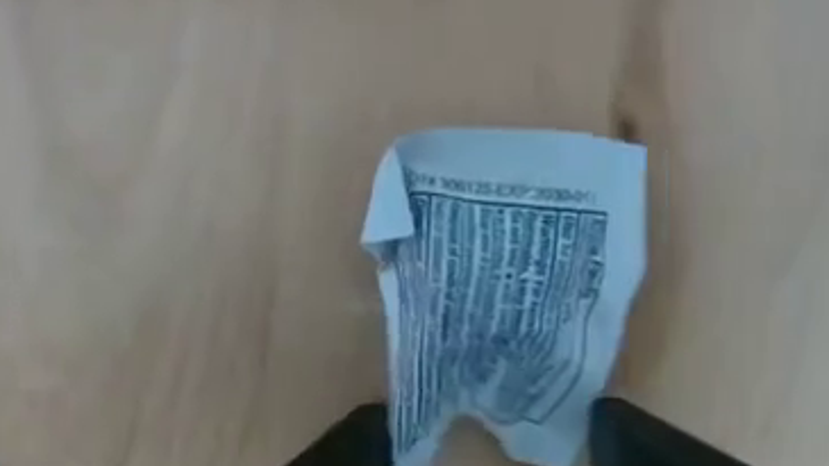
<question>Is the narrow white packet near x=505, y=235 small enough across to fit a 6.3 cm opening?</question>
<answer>yes</answer>
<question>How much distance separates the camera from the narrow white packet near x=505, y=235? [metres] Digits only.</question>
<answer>0.093</answer>
